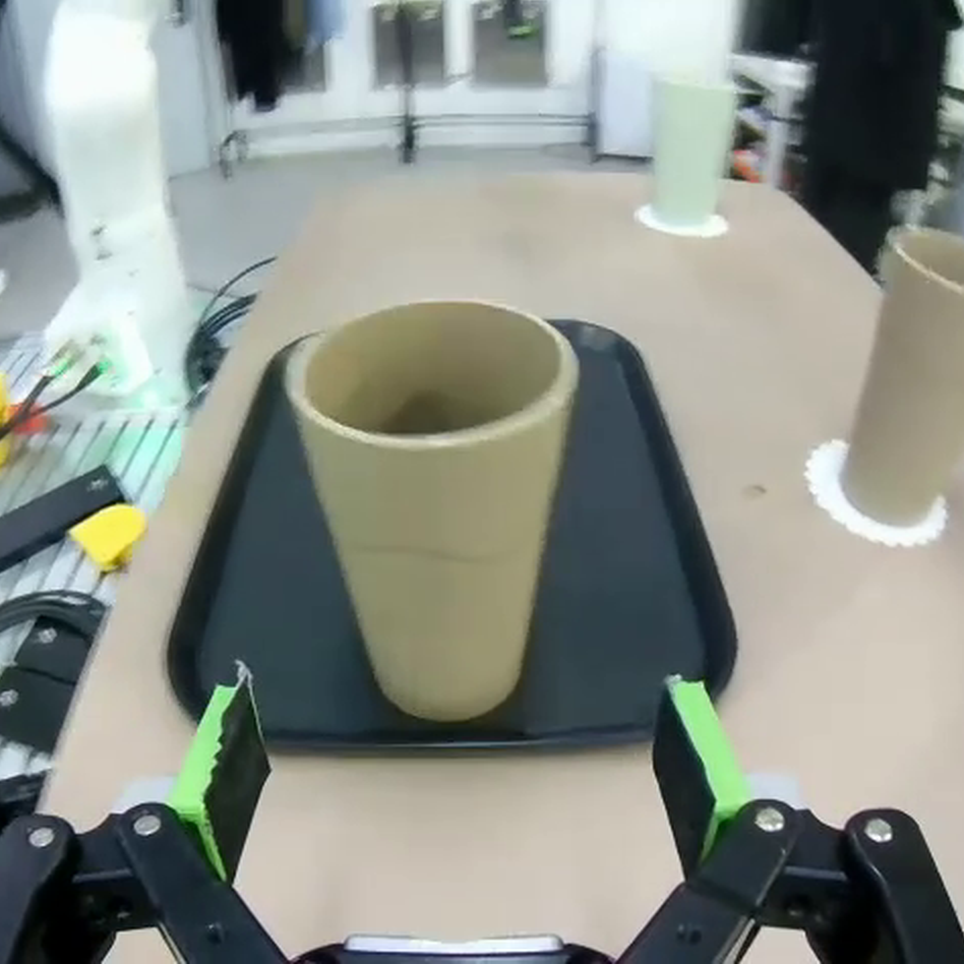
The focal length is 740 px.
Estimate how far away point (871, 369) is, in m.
0.354
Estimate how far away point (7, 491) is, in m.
0.666
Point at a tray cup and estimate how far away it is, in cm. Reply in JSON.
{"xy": [436, 497], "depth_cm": 20.7}
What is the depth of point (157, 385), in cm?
75.1
